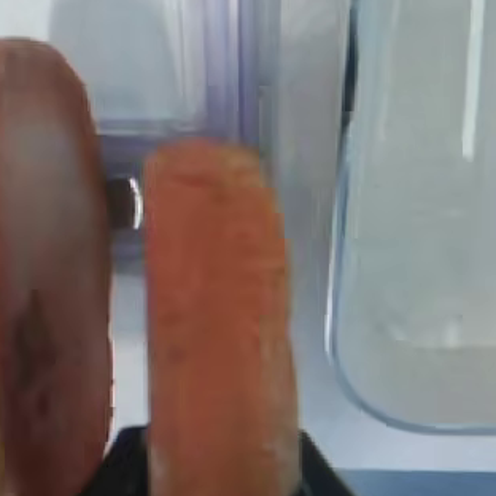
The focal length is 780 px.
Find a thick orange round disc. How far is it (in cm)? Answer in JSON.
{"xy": [215, 301], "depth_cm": 9.3}
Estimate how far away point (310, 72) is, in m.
0.17
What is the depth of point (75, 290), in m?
0.15
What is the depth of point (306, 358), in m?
0.22
